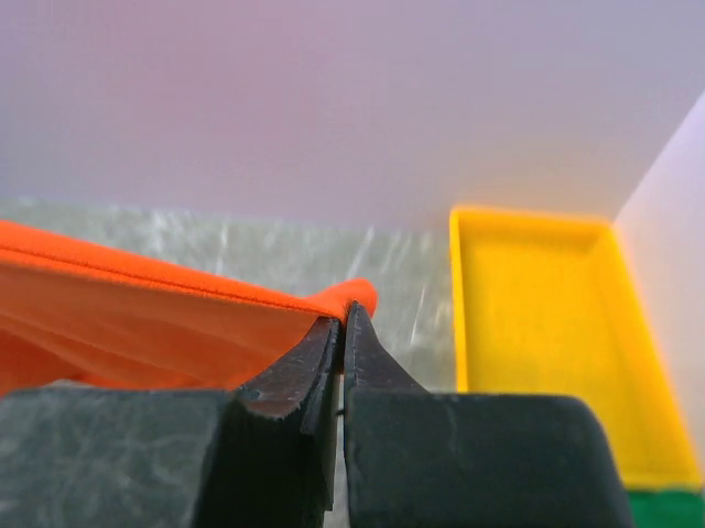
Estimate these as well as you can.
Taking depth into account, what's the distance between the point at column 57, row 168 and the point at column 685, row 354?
Roughly 91 cm.
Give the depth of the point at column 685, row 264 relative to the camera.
Looks like 50 cm.
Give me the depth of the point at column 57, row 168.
The camera is 69 cm from the point at column 57, row 168.
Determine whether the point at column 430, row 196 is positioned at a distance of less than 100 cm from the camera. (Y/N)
Y
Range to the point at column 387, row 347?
I'd estimate 59 cm.
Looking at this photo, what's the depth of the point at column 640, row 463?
It's roughly 50 cm from the lens.
